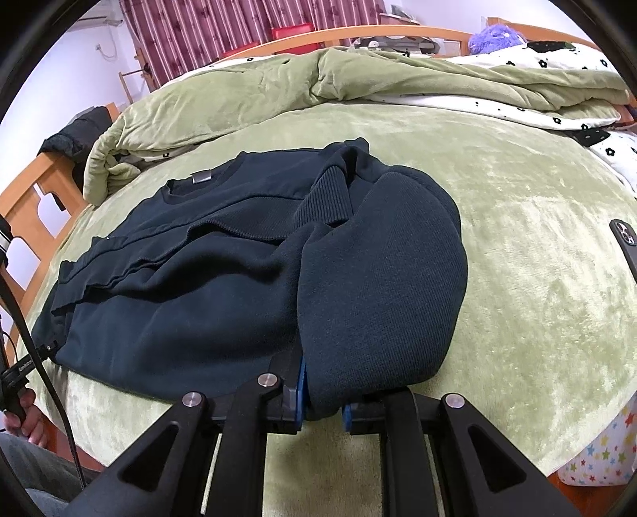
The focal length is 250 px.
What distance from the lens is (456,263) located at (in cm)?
8.5

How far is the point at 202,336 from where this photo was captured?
5.23 inches

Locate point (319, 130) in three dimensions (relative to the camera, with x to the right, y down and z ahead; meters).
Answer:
(-0.007, -0.266, 0.410)

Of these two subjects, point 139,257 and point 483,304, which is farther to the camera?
point 139,257

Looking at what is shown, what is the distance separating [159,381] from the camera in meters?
0.134

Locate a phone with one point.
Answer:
(625,247)

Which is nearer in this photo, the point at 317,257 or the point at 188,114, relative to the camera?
the point at 317,257

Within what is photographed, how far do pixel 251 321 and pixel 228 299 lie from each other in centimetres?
2.6

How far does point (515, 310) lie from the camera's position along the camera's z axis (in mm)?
132

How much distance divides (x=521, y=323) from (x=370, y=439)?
0.407 feet

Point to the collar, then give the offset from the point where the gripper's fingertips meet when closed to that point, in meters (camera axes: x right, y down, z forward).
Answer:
(203, 181), offset (-0.203, -0.187, 0.228)

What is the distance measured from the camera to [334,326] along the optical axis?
8.9cm

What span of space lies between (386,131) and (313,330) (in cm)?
37.7

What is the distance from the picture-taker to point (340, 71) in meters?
0.466

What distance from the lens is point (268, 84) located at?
1.799 ft

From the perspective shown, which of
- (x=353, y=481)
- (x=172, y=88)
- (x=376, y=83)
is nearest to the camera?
(x=353, y=481)

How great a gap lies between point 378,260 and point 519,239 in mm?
168

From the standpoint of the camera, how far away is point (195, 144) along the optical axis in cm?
59.4

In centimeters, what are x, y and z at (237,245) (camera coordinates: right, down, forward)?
(-5.8, -1.7, 15.9)
